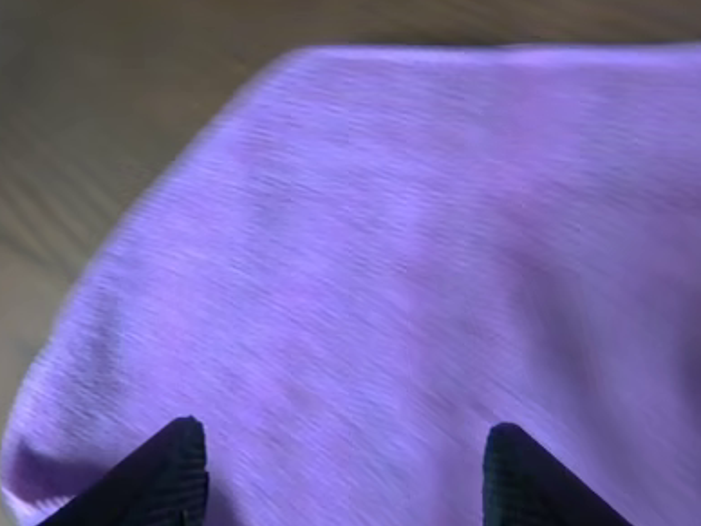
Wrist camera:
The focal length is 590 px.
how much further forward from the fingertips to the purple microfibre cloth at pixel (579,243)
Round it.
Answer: 0.07 m
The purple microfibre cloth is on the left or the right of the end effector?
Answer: Right
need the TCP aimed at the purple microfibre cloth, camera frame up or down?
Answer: Up
